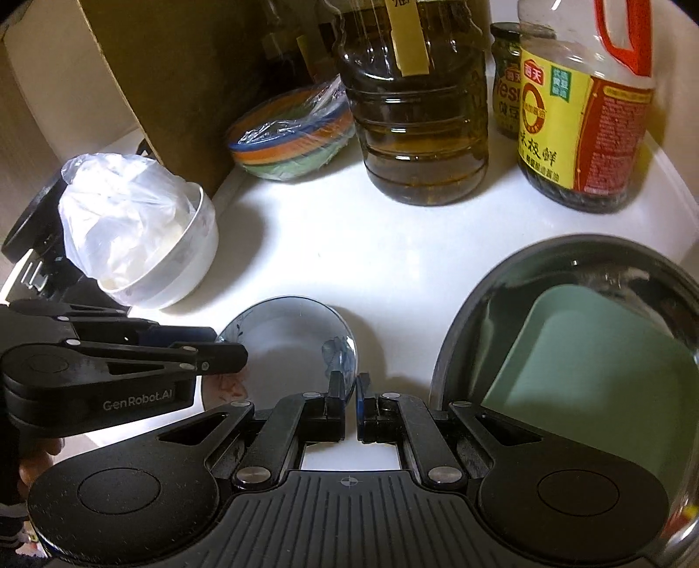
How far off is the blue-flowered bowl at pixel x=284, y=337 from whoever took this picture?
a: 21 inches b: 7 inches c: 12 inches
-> b
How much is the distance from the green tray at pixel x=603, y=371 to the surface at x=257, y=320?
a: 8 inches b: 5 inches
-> a
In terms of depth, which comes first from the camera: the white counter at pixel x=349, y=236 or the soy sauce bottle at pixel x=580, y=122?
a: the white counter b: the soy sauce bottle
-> b
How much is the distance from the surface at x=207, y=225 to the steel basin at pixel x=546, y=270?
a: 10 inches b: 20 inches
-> a
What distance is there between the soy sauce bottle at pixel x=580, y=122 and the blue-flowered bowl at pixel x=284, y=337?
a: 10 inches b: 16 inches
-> a
